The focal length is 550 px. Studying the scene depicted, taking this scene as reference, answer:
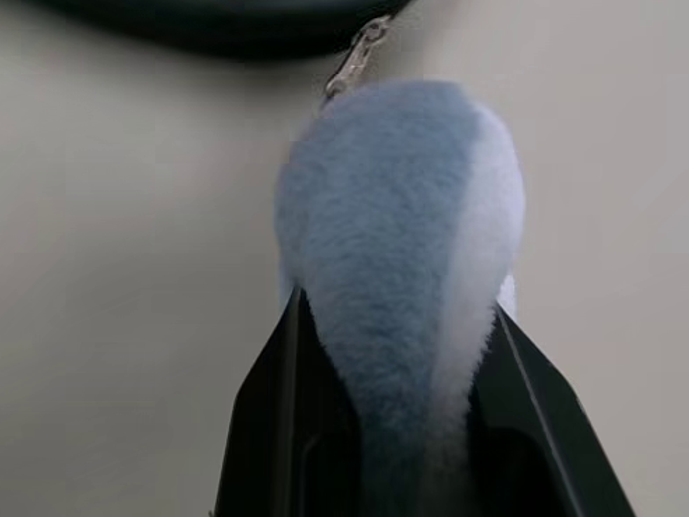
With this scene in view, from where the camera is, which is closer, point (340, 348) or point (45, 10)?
point (340, 348)

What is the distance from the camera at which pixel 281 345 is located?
0.220 ft

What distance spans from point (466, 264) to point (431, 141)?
0.016 metres

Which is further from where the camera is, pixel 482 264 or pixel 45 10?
pixel 45 10

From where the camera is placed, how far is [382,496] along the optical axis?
6.3 centimetres

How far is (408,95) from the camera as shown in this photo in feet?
0.245

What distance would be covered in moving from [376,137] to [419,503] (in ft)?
0.145

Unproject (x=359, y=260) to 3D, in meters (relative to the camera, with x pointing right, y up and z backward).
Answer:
(0.002, 0.000, -0.066)

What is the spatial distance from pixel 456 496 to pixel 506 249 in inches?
1.17

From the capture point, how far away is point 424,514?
6.4 cm

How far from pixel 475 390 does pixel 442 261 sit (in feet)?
0.049

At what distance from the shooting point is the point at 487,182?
0.069 metres

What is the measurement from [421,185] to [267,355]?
0.091ft

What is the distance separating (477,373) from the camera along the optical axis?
64 mm

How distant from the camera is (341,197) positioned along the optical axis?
0.069m

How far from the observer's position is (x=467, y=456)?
2.56 inches

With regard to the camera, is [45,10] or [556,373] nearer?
[556,373]

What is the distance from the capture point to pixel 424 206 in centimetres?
6.6

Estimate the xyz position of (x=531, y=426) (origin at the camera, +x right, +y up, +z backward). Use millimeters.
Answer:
(20, -18, -61)

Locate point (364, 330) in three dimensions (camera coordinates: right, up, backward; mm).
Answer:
(2, -8, -64)
